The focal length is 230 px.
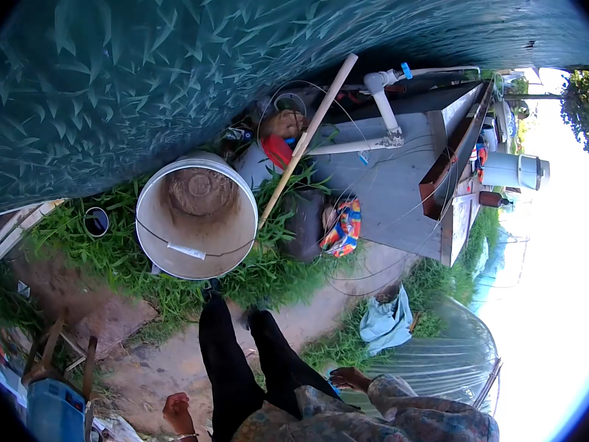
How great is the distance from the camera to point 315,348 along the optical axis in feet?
4.411

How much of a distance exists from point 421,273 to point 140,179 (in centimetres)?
220.7

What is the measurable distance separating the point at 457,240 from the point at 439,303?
1.584 m

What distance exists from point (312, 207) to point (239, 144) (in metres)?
0.386

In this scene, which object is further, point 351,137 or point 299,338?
point 299,338

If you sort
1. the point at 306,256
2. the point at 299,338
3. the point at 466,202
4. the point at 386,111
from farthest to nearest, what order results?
the point at 299,338, the point at 306,256, the point at 466,202, the point at 386,111

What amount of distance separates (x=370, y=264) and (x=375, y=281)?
0.207 meters

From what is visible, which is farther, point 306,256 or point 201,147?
point 306,256

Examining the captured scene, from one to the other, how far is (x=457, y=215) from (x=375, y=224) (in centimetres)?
34.8

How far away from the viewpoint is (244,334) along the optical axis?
1.121 metres

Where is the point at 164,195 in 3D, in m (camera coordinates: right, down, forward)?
(-0.456, -0.083, 0.692)

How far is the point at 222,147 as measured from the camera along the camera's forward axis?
2.822ft

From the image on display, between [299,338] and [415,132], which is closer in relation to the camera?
[415,132]

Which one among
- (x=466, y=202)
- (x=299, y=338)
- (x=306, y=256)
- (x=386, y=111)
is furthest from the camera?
(x=299, y=338)

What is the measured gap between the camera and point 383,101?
0.485 m

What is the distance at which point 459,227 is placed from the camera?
61.5 centimetres

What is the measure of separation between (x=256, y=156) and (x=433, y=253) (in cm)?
72.9

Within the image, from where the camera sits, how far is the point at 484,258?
7.871ft

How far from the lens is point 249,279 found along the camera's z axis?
973 mm

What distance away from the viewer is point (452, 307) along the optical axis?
5.242ft

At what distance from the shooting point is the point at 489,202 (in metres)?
0.743

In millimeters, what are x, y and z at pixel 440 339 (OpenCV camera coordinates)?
(1226, 1018, 1412)

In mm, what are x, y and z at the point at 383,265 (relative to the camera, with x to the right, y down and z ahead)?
(684, 351, 1629)
